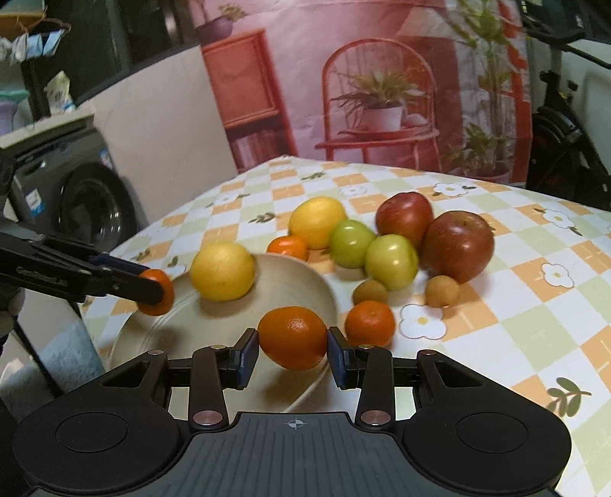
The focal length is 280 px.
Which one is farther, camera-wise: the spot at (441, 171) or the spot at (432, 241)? The spot at (441, 171)
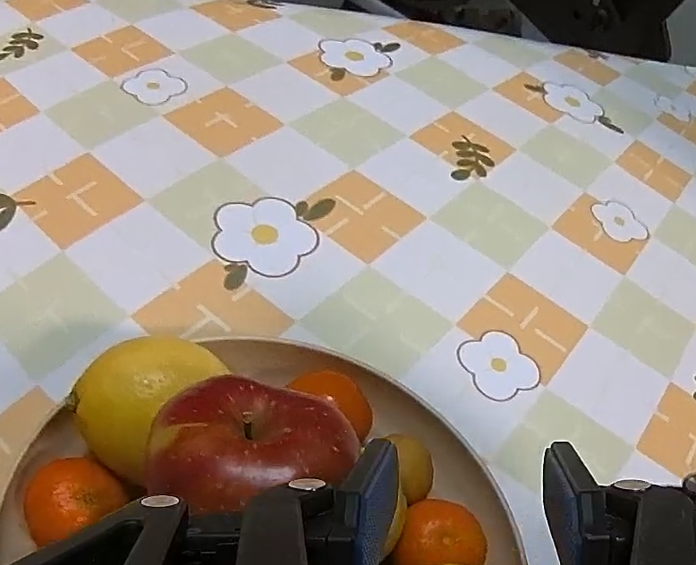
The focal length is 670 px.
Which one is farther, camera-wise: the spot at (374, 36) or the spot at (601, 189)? The spot at (374, 36)
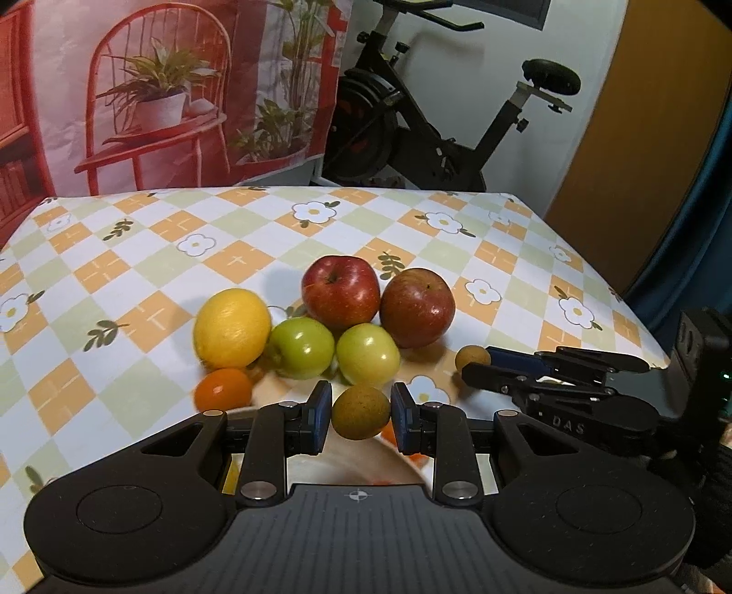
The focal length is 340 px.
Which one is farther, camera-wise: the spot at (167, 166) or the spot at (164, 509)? The spot at (167, 166)
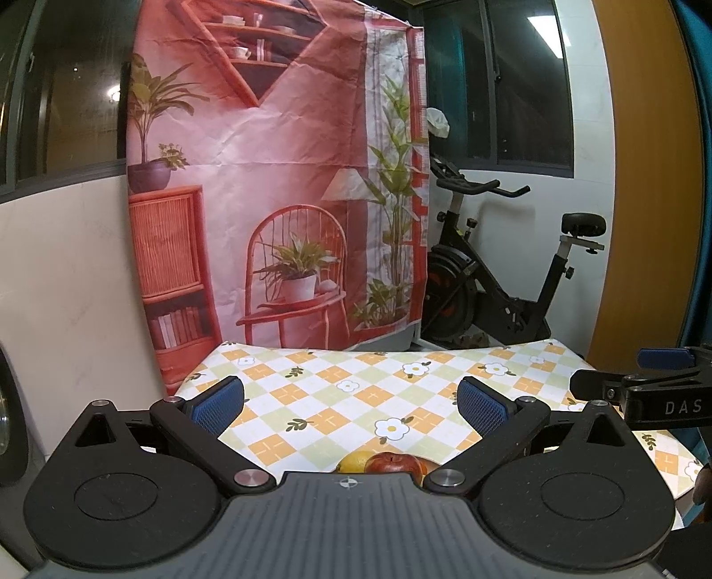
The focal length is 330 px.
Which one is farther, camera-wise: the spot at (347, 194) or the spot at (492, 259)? The spot at (492, 259)
